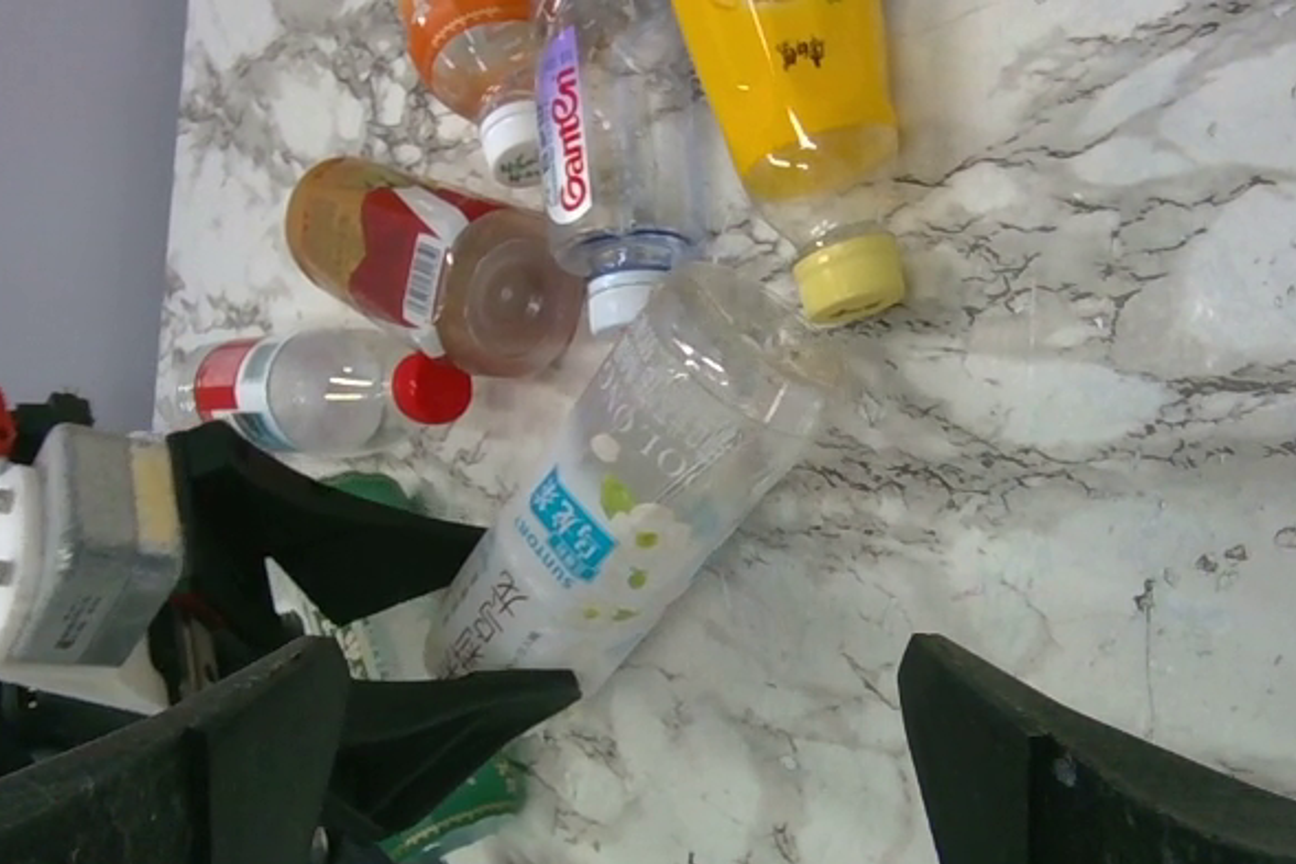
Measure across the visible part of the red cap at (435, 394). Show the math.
Physical size ≈ 3.3 cm
Endpoints: (394, 373), (465, 409)
Size in pixels = √((465 − 394)² + (409 − 373)²) = 80 px
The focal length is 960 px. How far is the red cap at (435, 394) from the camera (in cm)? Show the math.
Distance = focal length × physical size ÷ size in pixels = 960 × 3.3 ÷ 80 = 39.6 cm
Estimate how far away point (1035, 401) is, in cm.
26.8
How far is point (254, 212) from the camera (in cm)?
59.9
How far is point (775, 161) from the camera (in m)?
0.273
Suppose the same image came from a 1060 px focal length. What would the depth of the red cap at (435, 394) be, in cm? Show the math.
Distance = focal length × physical size ÷ size in pixels = 1060 × 3.3 ÷ 80 = 43.7 cm
